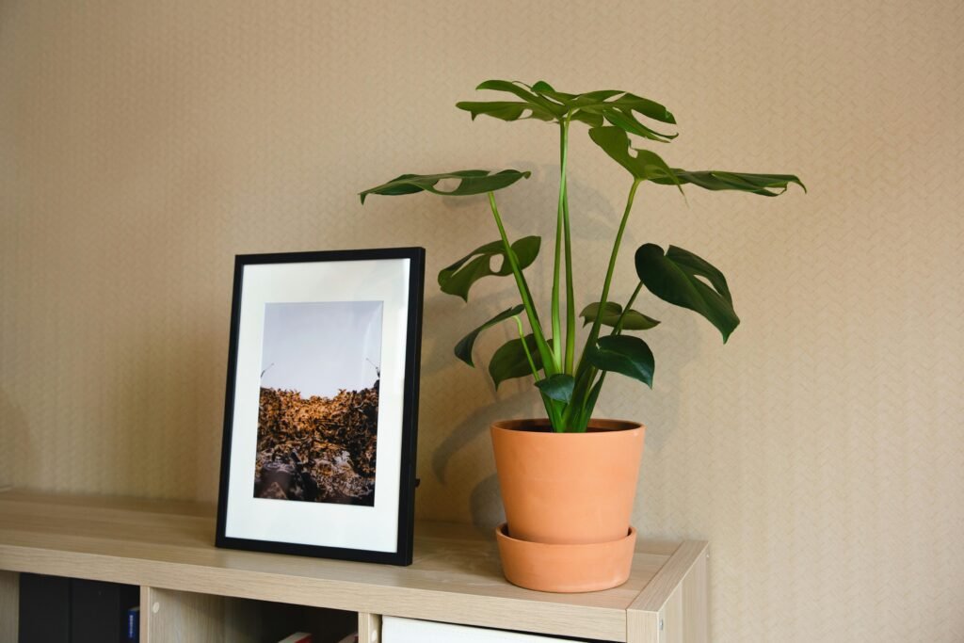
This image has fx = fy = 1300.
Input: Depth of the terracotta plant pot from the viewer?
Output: 1.25 metres
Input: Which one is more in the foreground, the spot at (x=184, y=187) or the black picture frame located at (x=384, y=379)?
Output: The black picture frame located at (x=384, y=379)
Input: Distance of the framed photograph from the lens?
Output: 1.43 metres
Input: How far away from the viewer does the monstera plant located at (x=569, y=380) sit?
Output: 1.24 metres
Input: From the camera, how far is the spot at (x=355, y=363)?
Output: 1.42 metres
